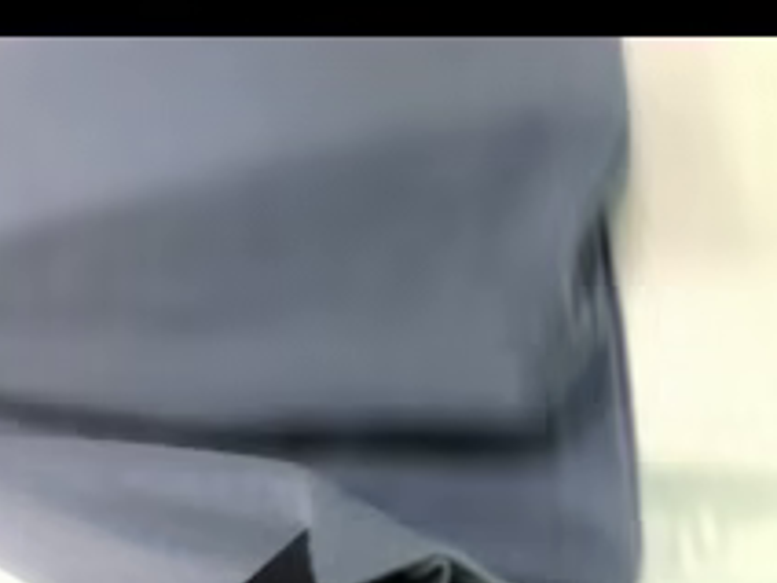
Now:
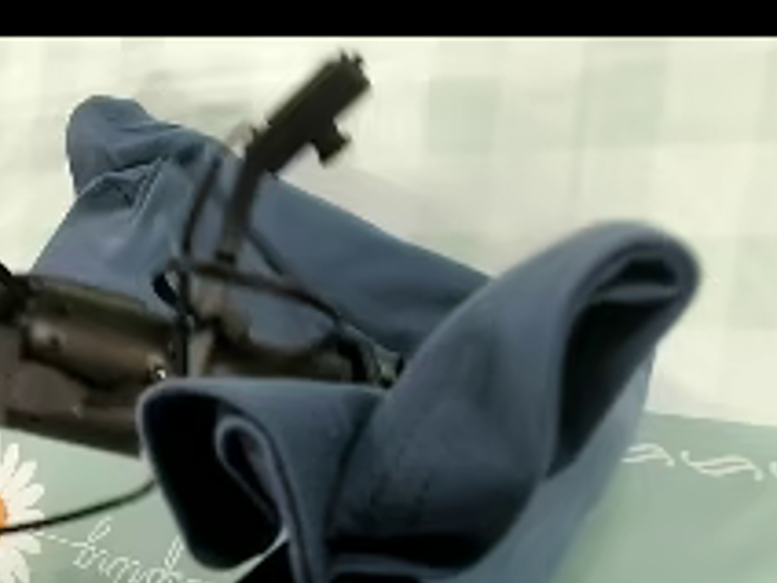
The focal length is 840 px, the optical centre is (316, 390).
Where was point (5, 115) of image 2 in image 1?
out of view
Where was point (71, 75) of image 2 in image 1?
out of view
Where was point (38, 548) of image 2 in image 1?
out of view
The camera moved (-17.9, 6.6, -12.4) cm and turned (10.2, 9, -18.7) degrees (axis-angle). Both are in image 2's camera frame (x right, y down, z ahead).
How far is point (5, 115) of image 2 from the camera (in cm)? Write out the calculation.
Same point in image 1: out of view, so can't triangulate
Depth by eye ~ 62.3 cm
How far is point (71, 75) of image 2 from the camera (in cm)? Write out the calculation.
Same point in image 1: out of view, so can't triangulate
Depth by eye ~ 58.5 cm
